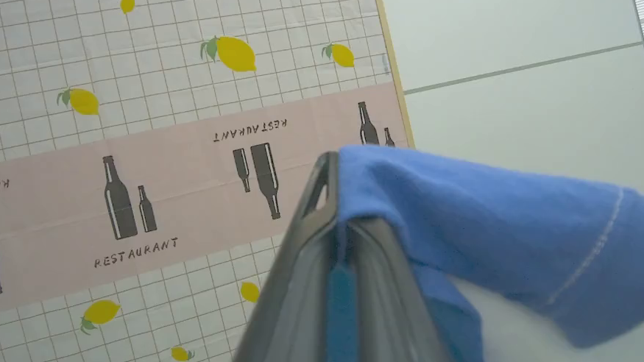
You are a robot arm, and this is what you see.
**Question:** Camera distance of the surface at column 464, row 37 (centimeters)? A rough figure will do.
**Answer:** It's 113 centimeters away.

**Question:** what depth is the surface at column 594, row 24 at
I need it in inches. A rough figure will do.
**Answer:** It's about 46 inches away.

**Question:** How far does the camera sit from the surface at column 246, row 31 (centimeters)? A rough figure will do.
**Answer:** It's roughly 85 centimeters from the lens.

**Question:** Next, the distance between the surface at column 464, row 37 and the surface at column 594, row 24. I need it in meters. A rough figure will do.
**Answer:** Approximately 0.49 meters.

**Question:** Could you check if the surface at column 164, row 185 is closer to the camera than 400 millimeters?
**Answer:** no

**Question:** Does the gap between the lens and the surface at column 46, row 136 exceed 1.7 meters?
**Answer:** no

